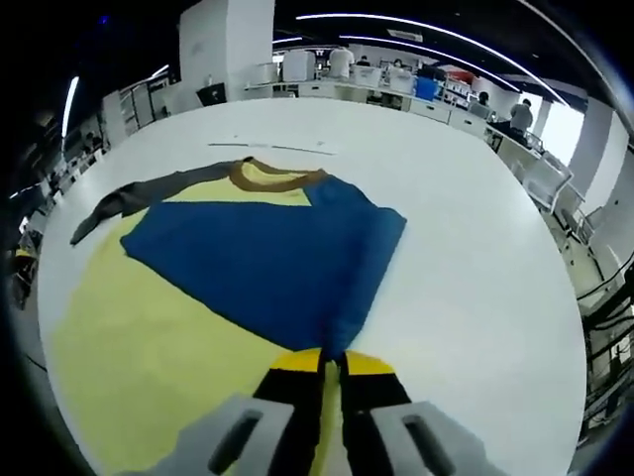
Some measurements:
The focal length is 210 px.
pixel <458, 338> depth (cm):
12.6
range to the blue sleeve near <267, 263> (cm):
15.9
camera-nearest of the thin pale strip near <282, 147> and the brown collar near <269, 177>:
brown collar
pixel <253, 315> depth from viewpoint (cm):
13.2
